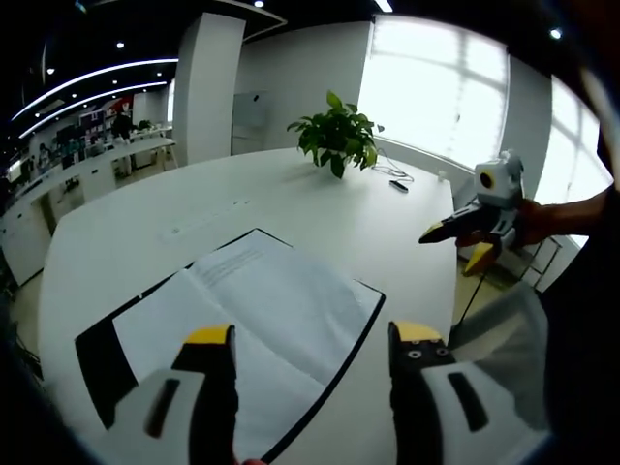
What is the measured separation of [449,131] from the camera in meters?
1.677

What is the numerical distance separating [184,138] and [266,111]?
1.346m

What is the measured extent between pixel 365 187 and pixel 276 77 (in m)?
2.801

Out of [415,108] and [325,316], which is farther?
[415,108]

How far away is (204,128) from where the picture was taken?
2241 millimetres

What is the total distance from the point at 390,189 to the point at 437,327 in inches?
28.73

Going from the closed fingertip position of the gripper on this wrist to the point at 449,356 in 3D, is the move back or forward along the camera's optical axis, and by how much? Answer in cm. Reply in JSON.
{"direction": "back", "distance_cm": 5.6}

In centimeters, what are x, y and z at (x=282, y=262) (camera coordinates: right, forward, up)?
(-5.5, 37.5, -5.5)

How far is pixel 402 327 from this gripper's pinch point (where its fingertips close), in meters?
0.051

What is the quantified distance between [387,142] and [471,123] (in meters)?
1.079

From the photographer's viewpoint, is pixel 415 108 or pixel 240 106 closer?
pixel 415 108

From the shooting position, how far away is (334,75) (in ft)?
6.751

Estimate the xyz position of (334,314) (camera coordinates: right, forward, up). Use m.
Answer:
(0.034, 0.285, -0.122)

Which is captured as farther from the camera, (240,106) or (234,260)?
(240,106)

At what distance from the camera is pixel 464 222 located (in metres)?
0.251

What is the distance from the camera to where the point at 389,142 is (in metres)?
2.094

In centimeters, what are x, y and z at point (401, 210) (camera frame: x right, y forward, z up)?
(32.5, 68.9, 8.0)

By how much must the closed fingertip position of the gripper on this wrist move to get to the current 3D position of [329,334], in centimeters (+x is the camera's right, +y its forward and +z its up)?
(2.1, 14.0, -8.2)

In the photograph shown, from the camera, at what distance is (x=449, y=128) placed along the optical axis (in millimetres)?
1671

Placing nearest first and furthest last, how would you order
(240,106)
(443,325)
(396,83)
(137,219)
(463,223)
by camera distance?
(463,223), (443,325), (137,219), (396,83), (240,106)

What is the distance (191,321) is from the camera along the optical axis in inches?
9.38

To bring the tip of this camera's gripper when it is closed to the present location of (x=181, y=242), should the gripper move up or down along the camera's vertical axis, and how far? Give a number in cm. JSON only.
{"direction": "up", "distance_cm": 3.6}

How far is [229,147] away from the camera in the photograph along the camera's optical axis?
276.4cm

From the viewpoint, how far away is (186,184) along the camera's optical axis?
0.662m

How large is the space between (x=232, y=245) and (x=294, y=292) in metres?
0.170

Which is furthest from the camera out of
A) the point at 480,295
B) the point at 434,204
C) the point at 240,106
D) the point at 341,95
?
the point at 240,106

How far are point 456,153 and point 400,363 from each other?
8.168 ft
